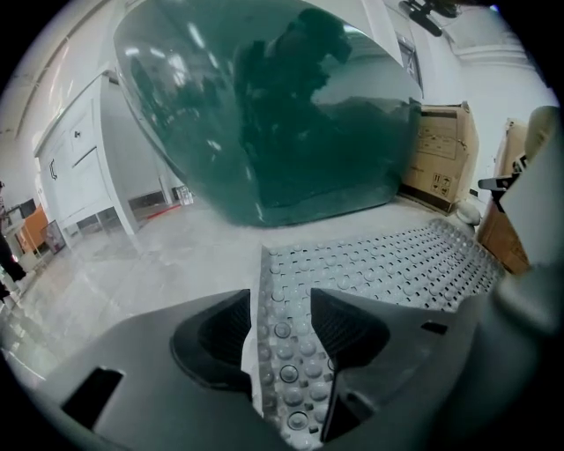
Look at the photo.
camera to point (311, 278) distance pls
~22.4cm
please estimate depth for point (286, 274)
~23.9cm
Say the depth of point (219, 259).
~28.6cm
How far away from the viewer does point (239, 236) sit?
~36.3cm
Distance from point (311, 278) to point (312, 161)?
~24.3cm
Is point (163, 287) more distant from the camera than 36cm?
no
